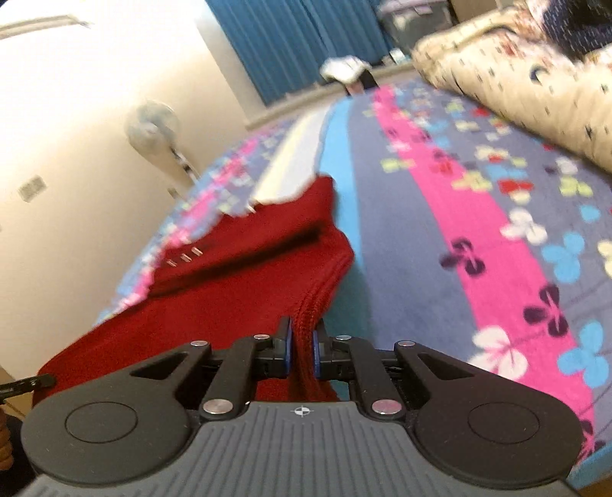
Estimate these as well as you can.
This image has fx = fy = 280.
What's the camera-distance offset of the surface at (255, 115) beyond the surface at (454, 151)?
A. 171 cm
B. 312 cm
C. 572 cm
D. 1046 cm
A. 171 cm
I want to know how far the surface at (256, 164) is from the surface at (261, 113).
A. 158 cm
B. 77 cm
A. 158 cm
Camera distance of the surface at (167, 166)?
A. 216 cm
B. 151 cm
A. 216 cm
In the actual world, the surface at (498, 214) is how far from the surface at (454, 151)?
A. 14 cm
B. 27 cm
B. 27 cm
Work out whether the surface at (498, 214) or the surface at (261, 113) is the more distant one.
A. the surface at (498, 214)
B. the surface at (261, 113)
B. the surface at (261, 113)
Let me know the depth of the surface at (368, 358).
A. 4 cm
B. 8 cm
B. 8 cm
depth of the surface at (256, 164)
A. 378 cm
B. 110 cm
C. 204 cm
B. 110 cm
Quick check: how far is the surface at (368, 358) from the surface at (167, 166)?
A. 136 cm
B. 252 cm
B. 252 cm
